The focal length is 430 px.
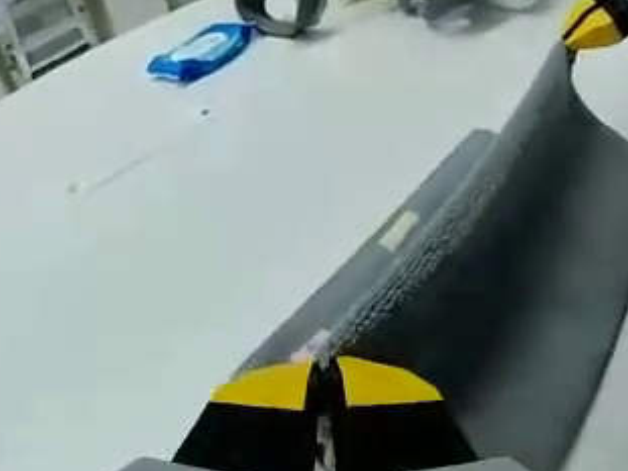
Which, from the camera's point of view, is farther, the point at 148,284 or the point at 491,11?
the point at 491,11

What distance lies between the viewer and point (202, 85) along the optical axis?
595mm

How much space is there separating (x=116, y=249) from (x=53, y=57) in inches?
95.46

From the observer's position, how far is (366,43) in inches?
24.07

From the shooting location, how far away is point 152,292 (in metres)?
0.34

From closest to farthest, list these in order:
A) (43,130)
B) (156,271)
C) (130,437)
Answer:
(130,437)
(156,271)
(43,130)

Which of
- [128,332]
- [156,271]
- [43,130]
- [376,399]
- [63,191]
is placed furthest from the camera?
[43,130]

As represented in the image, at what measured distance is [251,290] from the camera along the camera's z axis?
1.074 ft

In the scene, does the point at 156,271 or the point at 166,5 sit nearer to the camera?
the point at 156,271

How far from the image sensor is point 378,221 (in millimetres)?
354

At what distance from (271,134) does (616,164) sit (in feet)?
1.17

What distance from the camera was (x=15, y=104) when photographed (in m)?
0.73

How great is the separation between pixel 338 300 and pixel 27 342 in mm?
278

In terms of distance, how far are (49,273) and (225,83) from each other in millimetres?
364

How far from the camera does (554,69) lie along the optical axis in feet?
0.88

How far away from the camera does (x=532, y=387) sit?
209 mm

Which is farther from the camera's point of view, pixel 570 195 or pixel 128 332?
pixel 128 332

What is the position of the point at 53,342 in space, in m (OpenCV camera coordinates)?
(-0.222, 0.100, 0.311)

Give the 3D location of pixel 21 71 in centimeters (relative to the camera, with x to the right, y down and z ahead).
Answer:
(-181.0, -89.6, 201.7)

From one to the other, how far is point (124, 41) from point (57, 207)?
0.59 m

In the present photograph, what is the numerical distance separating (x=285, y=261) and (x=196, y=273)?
7.5cm

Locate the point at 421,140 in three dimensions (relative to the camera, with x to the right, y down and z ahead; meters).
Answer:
(0.109, -0.095, 0.420)

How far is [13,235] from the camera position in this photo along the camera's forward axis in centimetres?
42.1
